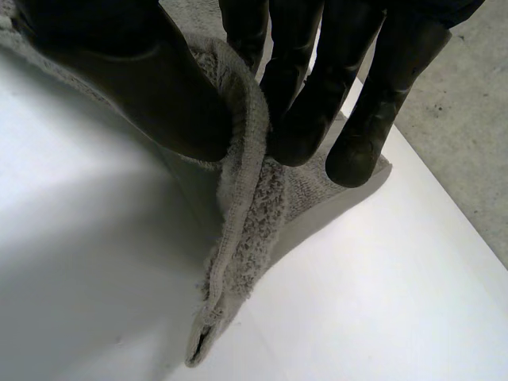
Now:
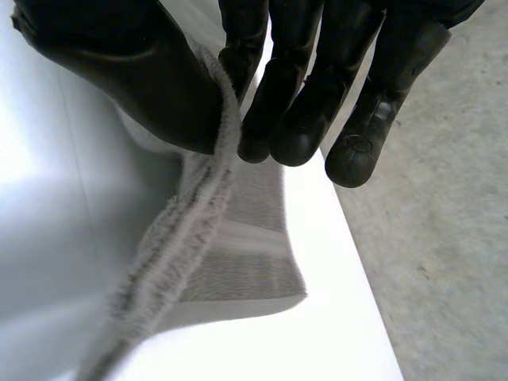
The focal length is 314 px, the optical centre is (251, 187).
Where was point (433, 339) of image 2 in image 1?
out of view
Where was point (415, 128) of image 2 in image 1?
[485, 35]
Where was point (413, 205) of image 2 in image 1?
[507, 124]
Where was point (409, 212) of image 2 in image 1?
[502, 133]
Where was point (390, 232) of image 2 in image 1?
[483, 162]
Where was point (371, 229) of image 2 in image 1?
[458, 166]
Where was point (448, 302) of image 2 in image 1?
out of view
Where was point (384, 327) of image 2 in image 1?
[507, 271]
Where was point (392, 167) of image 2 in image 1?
[466, 89]
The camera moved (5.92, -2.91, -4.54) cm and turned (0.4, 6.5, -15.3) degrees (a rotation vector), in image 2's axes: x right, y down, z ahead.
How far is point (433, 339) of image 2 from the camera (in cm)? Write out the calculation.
Same point in image 1: out of view, so can't triangulate
Depth by eye ≈ 58.3 cm
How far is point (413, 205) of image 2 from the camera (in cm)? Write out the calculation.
Same point in image 1: (507, 124)
Lens distortion: small
With the camera's turn undone = (507, 124) rotated by (-0.4, -6.5, 15.3) degrees = (459, 191)
Disparity in x = 459 − 413 = 46 px
Pixels from centre = 459 − 251 = 208 px
Depth = (focal length × move right − pixels from centre × move ahead) / disparity = (314 × 5.92 − 208 × (-4.54)) / 46 = (1858.88 − (-944.32)) / 46 = 2803.2 / 46 = 60.9 cm
